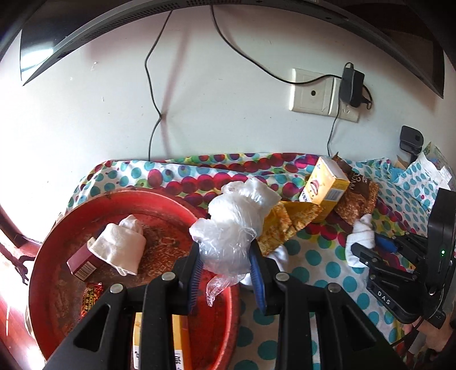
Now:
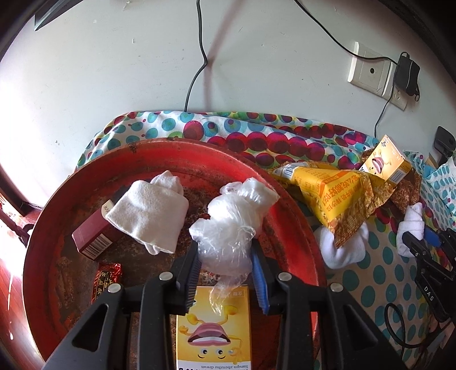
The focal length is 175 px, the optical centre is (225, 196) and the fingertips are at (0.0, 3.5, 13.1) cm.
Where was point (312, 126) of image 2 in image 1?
[260, 159]
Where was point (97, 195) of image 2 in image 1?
[84, 233]
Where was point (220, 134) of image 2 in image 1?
[175, 179]
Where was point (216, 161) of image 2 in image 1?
[166, 205]
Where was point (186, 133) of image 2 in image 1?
[149, 180]
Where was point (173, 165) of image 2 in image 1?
[139, 208]
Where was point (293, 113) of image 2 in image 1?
[241, 150]
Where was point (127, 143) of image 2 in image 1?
[105, 190]
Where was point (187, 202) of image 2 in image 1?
[143, 238]
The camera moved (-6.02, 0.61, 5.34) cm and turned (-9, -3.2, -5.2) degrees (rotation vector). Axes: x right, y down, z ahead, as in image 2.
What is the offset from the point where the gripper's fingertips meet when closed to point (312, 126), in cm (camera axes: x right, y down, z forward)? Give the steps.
Same point in image 1: (260, 159)
Lens distortion: too large to triangulate
Depth by eye ≈ 27.3 cm
Right of the camera ≈ 16.0 cm
Down from the camera ≈ -12.8 cm
From the fingertips = (right, down, depth) - fingertips = (16.0, -12.8, 27.3) - (0.0, 3.5, 13.1) = (16.0, -16.3, 14.2) cm
Would the fingertips close on that exact spot? no
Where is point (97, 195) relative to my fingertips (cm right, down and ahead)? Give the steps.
Same point in image 1: (84, 233)
Lens distortion: too large to triangulate
Depth by eye ≈ 19.7 cm
Right of the camera ≈ -18.0 cm
Down from the camera ≈ -0.1 cm
From the fingertips = (right, down, depth) - fingertips = (-18.0, -0.1, 19.7) - (0.0, 3.5, 13.1) = (-18.0, -3.6, 6.6) cm
Would the fingertips close on that exact spot? no
